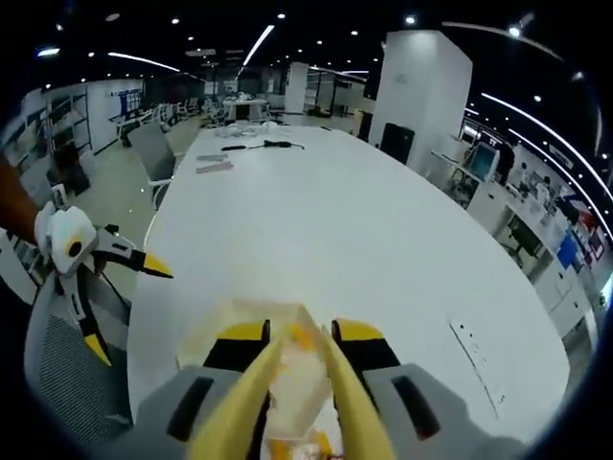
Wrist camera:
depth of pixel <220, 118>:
4.5 m
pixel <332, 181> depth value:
0.7 m
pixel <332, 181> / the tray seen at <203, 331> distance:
0.6 m
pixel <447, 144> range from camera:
1.8 m
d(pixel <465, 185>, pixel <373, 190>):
3.4 m
